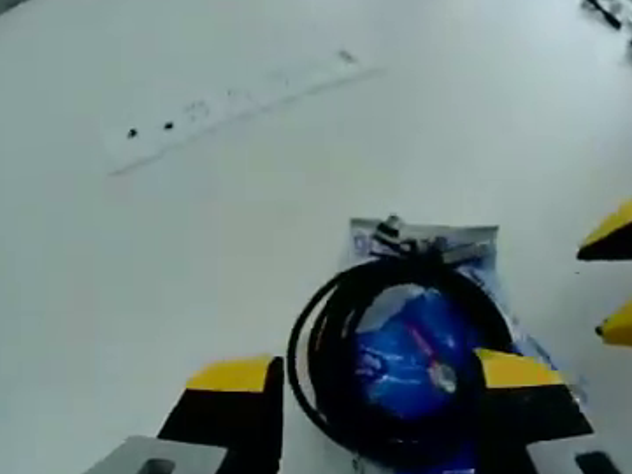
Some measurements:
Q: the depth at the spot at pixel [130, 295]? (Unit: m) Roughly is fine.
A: 0.22
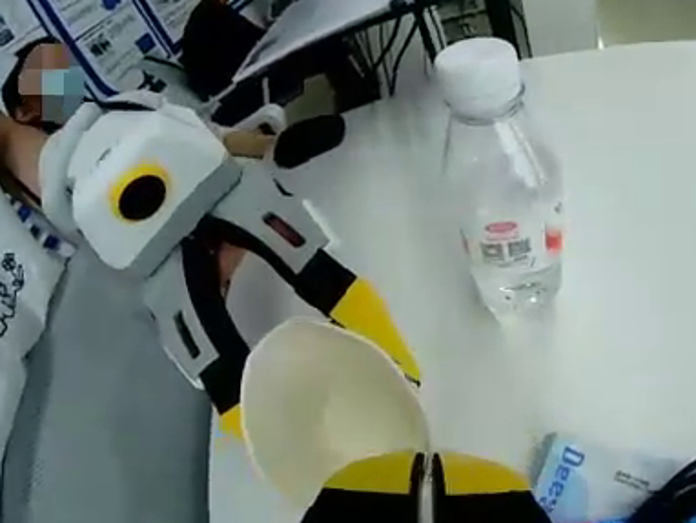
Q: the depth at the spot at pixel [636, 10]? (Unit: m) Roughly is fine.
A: 1.74
